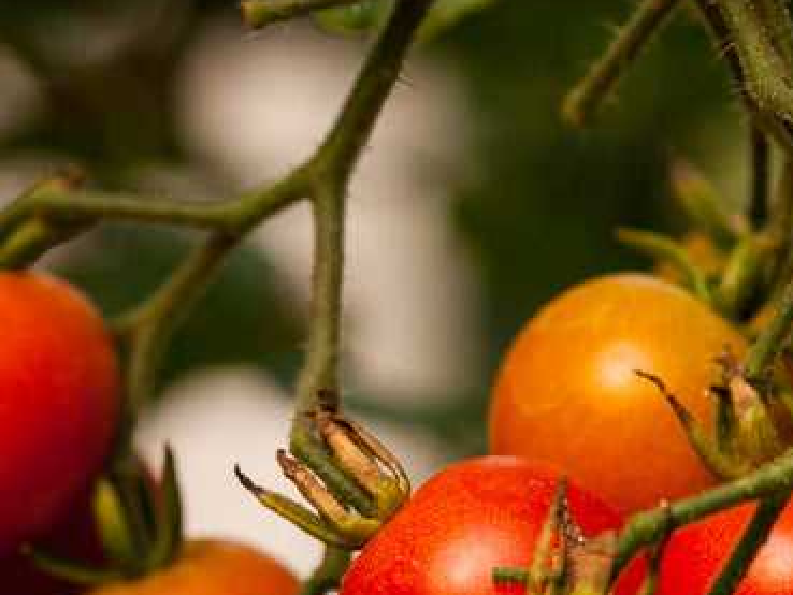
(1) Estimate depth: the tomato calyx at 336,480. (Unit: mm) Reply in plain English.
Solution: From the viewpoint of this photo, the tomato calyx at 336,480 is 255 millimeters away.
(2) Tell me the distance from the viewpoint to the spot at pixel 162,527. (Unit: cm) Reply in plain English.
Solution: The depth of the spot at pixel 162,527 is 29.5 centimeters.
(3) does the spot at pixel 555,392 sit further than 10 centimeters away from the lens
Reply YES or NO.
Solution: YES
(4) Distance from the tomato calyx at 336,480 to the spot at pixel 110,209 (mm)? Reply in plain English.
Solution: The estimated distance from the tomato calyx at 336,480 to the spot at pixel 110,209 is 50 millimeters.
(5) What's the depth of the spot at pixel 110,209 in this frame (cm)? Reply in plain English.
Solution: The spot at pixel 110,209 lies at roughly 28.7 centimeters from the camera.
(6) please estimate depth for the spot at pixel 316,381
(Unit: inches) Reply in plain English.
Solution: The spot at pixel 316,381 appears at a camera distance of 10.7 inches.
